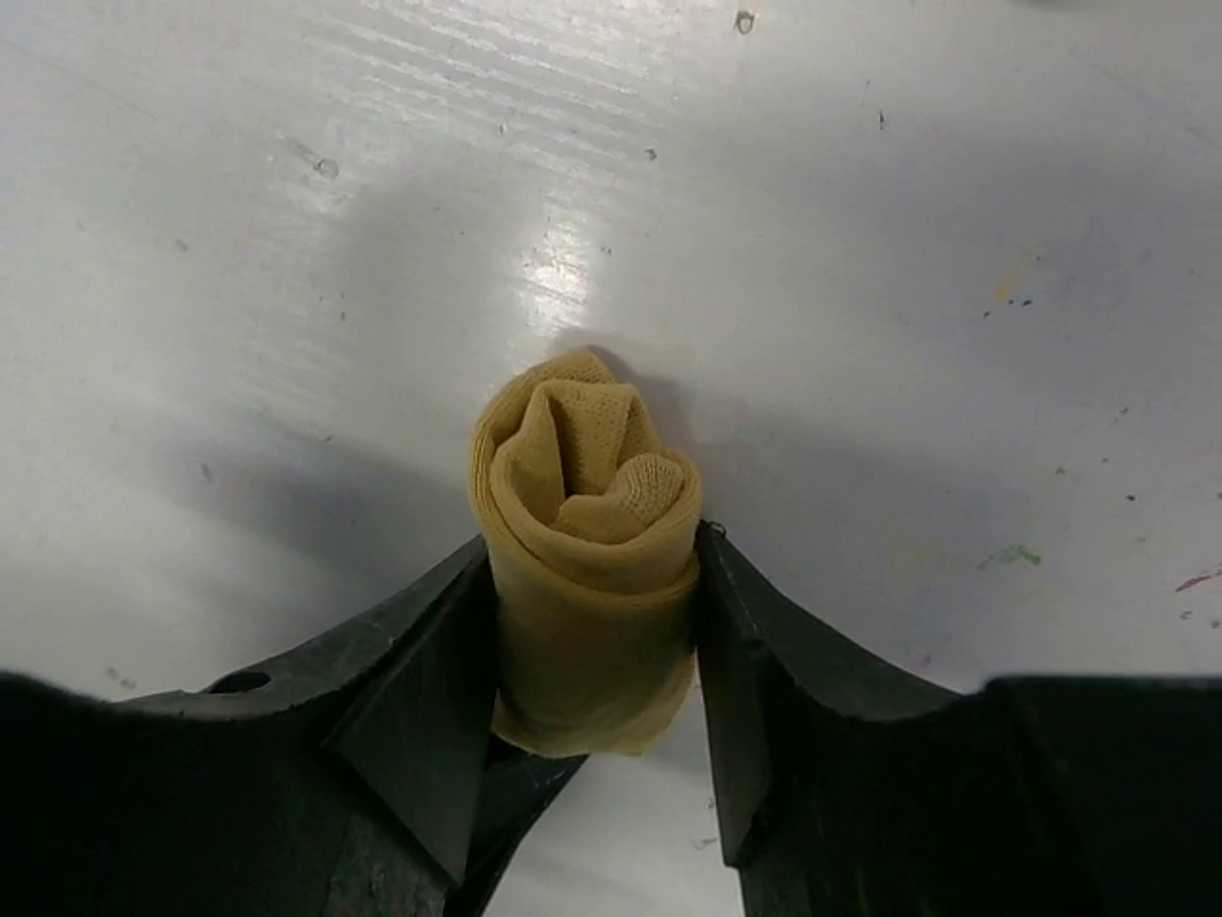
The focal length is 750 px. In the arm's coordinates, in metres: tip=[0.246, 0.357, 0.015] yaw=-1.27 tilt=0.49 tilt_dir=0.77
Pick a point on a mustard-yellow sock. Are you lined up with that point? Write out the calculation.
Mustard-yellow sock: at (587, 507)
Going straight down, the gripper lands at: (599, 547)
Gap right in the image: about 0.004 m
Gap up in the image: about 0.021 m
Image right, in the arm's axes = (cos(yaw), sin(yaw)) = (cos(-1.27), sin(-1.27)) = (0.296, -0.955)
Image up, in the arm's axes = (-sin(yaw), cos(yaw)) = (0.955, 0.296)
Move = gap right * image right + gap up * image up = 0.004 * (0.296, -0.955) + 0.021 * (0.955, 0.296) = (0.021, 0.002) m
Target = tip + move = (0.246, 0.357) + (0.021, 0.002) = (0.267, 0.359) m
Length of the move = sqrt(0.021^2 + 0.002^2) = 0.021 m
Lined up (within 0.02 m)? 0.021 >= 0.02, so no
